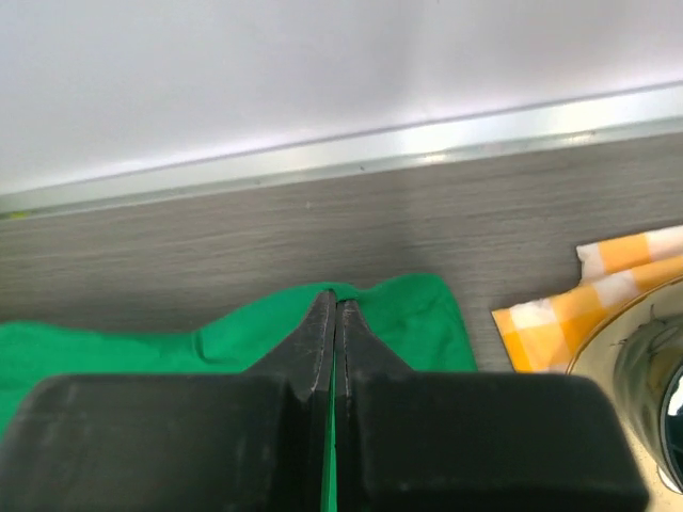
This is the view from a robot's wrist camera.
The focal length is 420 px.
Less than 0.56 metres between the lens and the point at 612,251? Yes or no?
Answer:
yes
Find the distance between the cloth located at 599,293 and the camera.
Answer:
It's roughly 0.241 metres from the lens.
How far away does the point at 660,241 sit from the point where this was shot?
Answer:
I'd say 0.242 metres.
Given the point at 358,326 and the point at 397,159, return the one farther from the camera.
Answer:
The farther one is the point at 397,159.
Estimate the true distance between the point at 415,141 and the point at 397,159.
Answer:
Just about 0.019 metres.
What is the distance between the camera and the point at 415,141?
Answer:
0.310 metres or so.
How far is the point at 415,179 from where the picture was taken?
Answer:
I'd estimate 0.306 metres.
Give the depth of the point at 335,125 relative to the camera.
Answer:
Approximately 0.310 metres.
